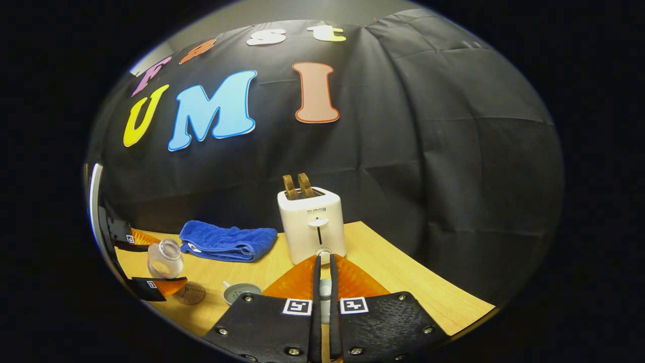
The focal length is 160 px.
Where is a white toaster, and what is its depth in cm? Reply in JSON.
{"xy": [310, 215], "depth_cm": 28.2}
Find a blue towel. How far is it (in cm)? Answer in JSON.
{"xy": [236, 245], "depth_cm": 33.4}
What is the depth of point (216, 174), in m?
0.419
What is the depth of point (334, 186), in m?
0.545
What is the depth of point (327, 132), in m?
0.523
